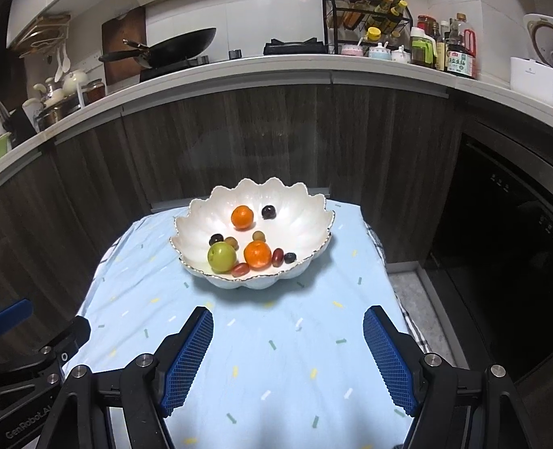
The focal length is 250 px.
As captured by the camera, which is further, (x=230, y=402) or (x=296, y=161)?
(x=296, y=161)

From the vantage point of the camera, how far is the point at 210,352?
290mm

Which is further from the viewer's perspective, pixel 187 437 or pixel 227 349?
pixel 227 349

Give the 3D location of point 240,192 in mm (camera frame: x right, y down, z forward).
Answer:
(-77, -70, 530)

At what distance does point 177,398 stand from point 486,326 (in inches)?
29.64

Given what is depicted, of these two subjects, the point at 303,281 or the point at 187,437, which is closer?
the point at 187,437

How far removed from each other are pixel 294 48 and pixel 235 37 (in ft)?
1.467

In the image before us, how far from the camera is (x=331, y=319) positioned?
317 millimetres

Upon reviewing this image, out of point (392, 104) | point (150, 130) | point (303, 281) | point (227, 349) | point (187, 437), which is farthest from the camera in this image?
point (150, 130)

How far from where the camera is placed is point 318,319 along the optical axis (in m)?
0.321

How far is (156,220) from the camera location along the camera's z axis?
566mm

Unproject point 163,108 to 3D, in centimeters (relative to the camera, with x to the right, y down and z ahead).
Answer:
(-30.7, -32.0, 57.5)

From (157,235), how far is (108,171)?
38.6 centimetres

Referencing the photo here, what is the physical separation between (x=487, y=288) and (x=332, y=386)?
557 millimetres

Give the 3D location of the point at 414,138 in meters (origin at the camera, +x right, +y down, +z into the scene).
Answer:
(0.395, -0.256, 0.612)

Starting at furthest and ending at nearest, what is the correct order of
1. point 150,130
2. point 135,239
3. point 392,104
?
point 150,130
point 392,104
point 135,239

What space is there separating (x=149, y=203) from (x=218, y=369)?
2.114 ft

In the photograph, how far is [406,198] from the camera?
2.405 ft

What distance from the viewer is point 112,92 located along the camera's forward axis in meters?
0.955

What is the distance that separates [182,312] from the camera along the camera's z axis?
0.348m

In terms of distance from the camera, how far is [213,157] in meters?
0.669

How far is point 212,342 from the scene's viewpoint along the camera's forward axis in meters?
0.303

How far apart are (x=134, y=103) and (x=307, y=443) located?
807 millimetres
